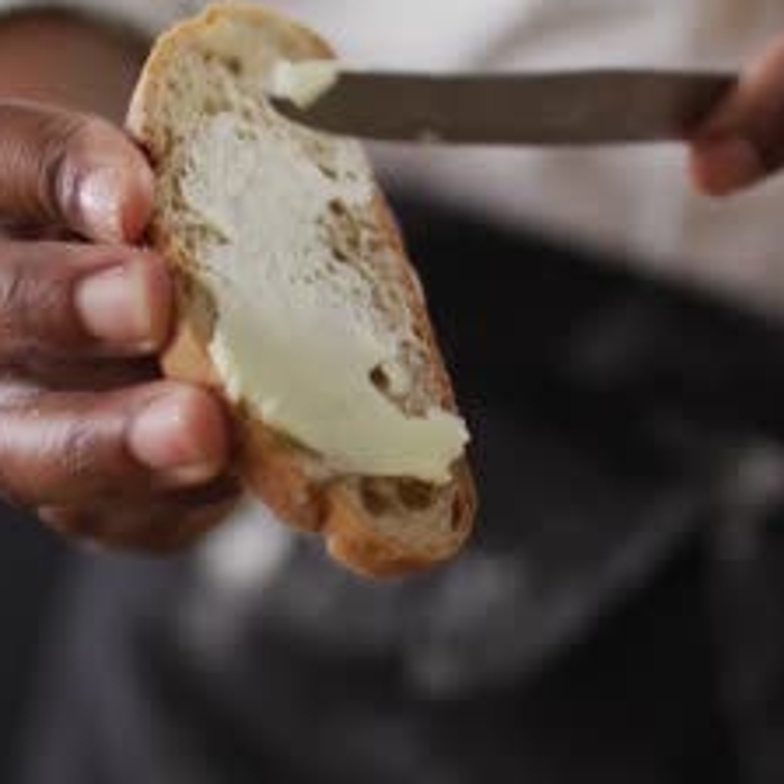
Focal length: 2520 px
From the image, the width of the slice of bread at x=358, y=243 is estimated at 51 millimeters.
Lengthwise, the slice of bread at x=358, y=243 comes in at around 116 millimeters.
